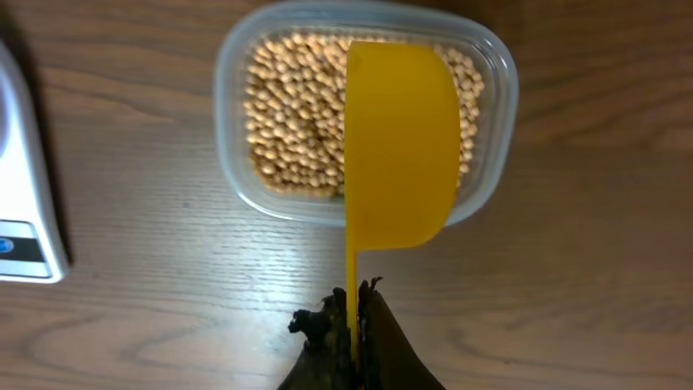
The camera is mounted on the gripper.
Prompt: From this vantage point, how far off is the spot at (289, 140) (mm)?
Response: About 211 millimetres

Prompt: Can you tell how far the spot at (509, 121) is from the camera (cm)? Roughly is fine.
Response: About 19 centimetres

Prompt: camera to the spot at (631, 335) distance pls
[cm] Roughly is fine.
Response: About 34 centimetres

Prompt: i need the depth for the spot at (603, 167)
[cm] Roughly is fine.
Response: About 28 centimetres

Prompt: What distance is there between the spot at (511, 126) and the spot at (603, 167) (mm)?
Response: About 145 millimetres

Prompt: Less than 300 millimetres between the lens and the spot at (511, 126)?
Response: Yes

